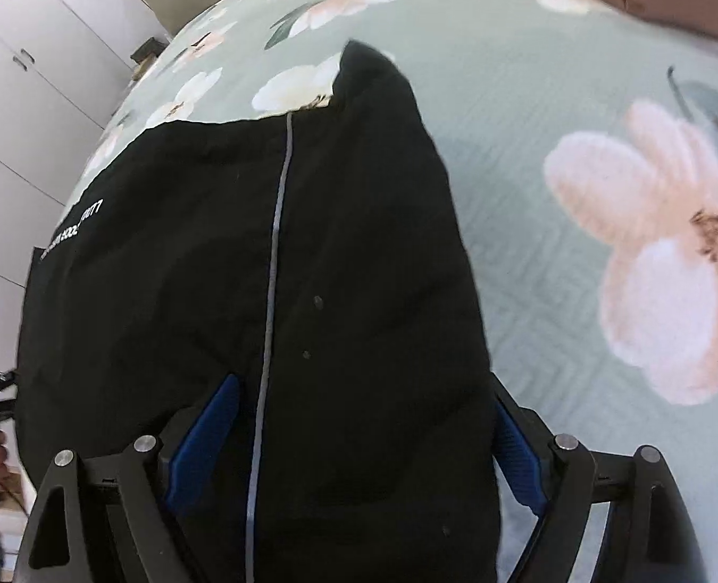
Operator: Is the surface at (614, 263) in front of the surface at (397, 38), as seen from the camera?
Robot: yes
Operator: Is the surface at (579, 379) in front of the surface at (91, 172), as seen from the camera?
Robot: yes
Operator: Is the surface at (629, 352) in front of the surface at (557, 116), as seen from the camera?
Robot: yes
Operator: Estimate how far from the lens the surface at (625, 359) is. [cm] No need to be exact.
Robot: about 13 cm
